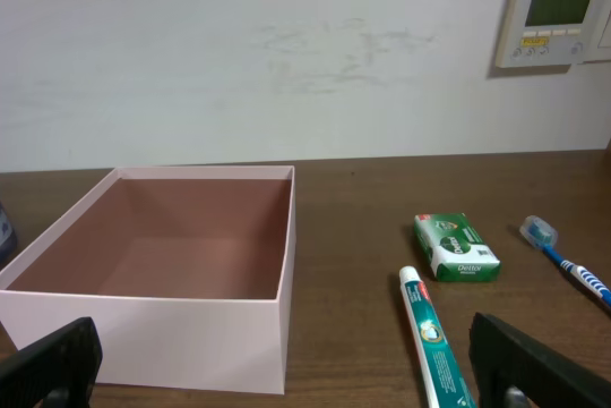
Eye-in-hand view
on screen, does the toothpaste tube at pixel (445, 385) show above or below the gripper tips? The toothpaste tube at pixel (445, 385) appears below the gripper tips in the shot.
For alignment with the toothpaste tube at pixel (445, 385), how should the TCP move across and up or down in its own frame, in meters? To center the toothpaste tube at pixel (445, 385) on the tool axis, the gripper moves 0.114 m right and 0.142 m down.
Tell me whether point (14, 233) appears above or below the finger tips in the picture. Point (14, 233) appears above the finger tips in the picture.
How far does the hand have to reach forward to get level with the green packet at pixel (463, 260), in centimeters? Along where the gripper points, the separation between its tips and the green packet at pixel (463, 260) is 21.7 cm.
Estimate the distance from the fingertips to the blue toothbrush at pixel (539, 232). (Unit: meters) The straight-line distance between the gripper tips and the blue toothbrush at pixel (539, 232) is 0.408 m.
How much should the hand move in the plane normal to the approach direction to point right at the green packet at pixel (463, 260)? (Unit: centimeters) The in-plane displacement from the gripper axis to the green packet at pixel (463, 260) amounts to 17.4 cm right and 11.9 cm down.
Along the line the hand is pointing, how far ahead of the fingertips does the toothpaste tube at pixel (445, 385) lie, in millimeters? The approach-axis offset between the TCP and the toothpaste tube at pixel (445, 385) is 100 mm.
